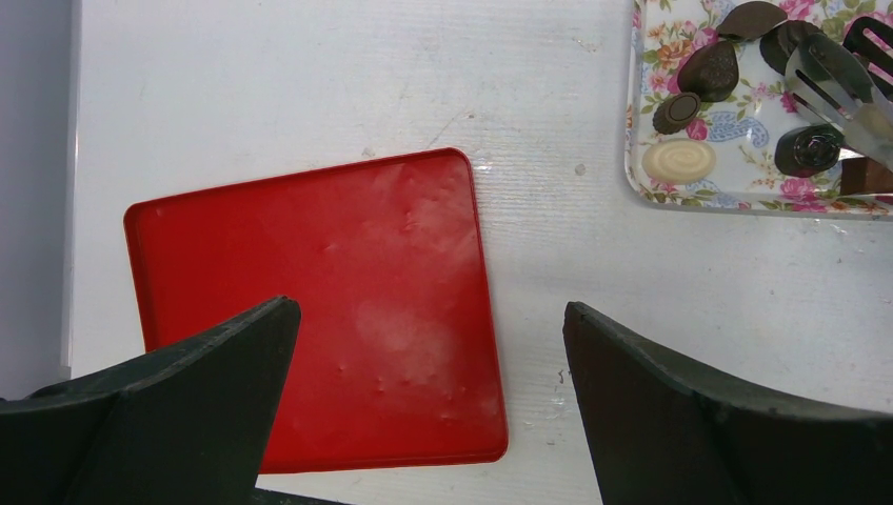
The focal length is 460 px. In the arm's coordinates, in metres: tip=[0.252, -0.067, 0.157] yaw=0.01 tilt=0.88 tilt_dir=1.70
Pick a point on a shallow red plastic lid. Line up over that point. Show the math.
Shallow red plastic lid: at (352, 237)
Going straight down, the gripper lands at: (470, 282)
Offset right in the image ≈ -0.080 m
Offset up in the image ≈ 0.030 m
Image right, in the arm's axes = (cos(yaw), sin(yaw)) = (cos(0.01), sin(0.01)) = (1.000, 0.010)
Image up, in the arm's axes = (-sin(yaw), cos(yaw)) = (-0.010, 1.000)
Move = offset right × image right + offset up × image up = -0.080 × (1.000, 0.010) + 0.030 × (-0.010, 1.000) = (-0.080, 0.029) m
New position = tip + move = (0.252, -0.067) + (-0.080, 0.029) = (0.172, -0.038) m
Distance to move = √((-0.080)² + 0.029²) = 0.085 m
Lined up before the move (within 0.02 m)? 0.085 ≥ 0.02, so no
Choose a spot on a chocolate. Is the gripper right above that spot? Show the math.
Chocolate: at (708, 74)
Going straight down, the gripper lands at: (470, 282)
Offset right in the image ≈ 0.133 m
Offset up in the image ≈ 0.120 m
Image right, in the arm's axes = (cos(yaw), sin(yaw)) = (cos(0.01), sin(0.01)) = (1.000, 0.010)
Image up, in the arm's axes = (-sin(yaw), cos(yaw)) = (-0.010, 1.000)
Move = offset right × image right + offset up × image up = 0.133 × (1.000, 0.010) + 0.120 × (-0.010, 1.000) = (0.132, 0.121) m
New position = tip + move = (0.252, -0.067) + (0.132, 0.121) = (0.384, 0.054) m
Distance to move = √(0.132² + 0.121²) = 0.179 m
Lined up (within 0.02 m)? 0.179 ≥ 0.02, so no
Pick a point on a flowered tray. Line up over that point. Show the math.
Flowered tray: at (742, 125)
Going straight down, the gripper lands at: (470, 282)
Offset right in the image ≈ 0.159 m
Offset up in the image ≈ 0.095 m
Image right, in the arm's axes = (cos(yaw), sin(yaw)) = (cos(0.01), sin(0.01)) = (1.000, 0.010)
Image up, in the arm's axes = (-sin(yaw), cos(yaw)) = (-0.010, 1.000)
Move = offset right × image right + offset up × image up = 0.159 × (1.000, 0.010) + 0.095 × (-0.010, 1.000) = (0.158, 0.097) m
New position = tip + move = (0.252, -0.067) + (0.158, 0.097) = (0.410, 0.030) m
Distance to move = √(0.158² + 0.097²) = 0.185 m
Lined up before the move (within 0.02 m)? 0.185 ≥ 0.02, so no
